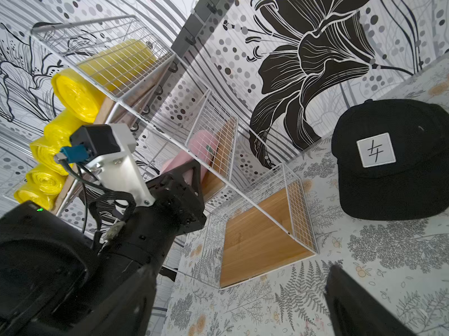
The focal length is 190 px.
Question: In a Ken Burns effect going from the roll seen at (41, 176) to the black cap seen at (393, 137), does the view drift left or right?
Answer: right

Question: Suppose the roll were carried across to the other side of the gripper. Would the gripper then be to the right of it, as the camera sees it?
Answer: no

